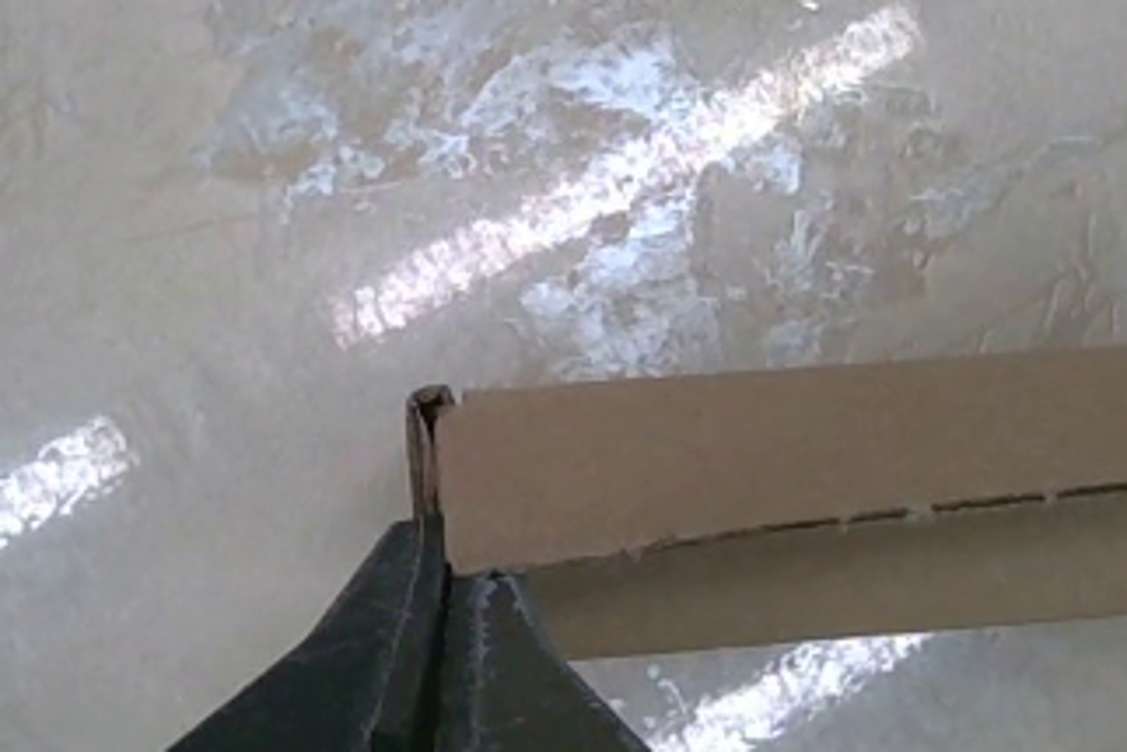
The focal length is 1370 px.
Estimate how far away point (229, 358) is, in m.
0.282
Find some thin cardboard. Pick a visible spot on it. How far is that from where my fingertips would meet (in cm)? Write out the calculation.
Where the fingertips would meet: at (450, 562), depth ≈ 14.8 cm
Thin cardboard: at (750, 508), depth ≈ 14.4 cm
Forward = object depth - fingertip depth = 14.4 - 14.8 = -0.4 cm
Right of the fingertips ≈ 3.2 cm
Down from the fingertips ≈ -0.6 cm
Straight-line distance = √(forward² + right² + down²) = √((-0.4)² + 3.2² + (-0.6)²) = 3.3 cm
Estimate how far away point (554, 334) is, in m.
0.287
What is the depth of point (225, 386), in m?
0.282
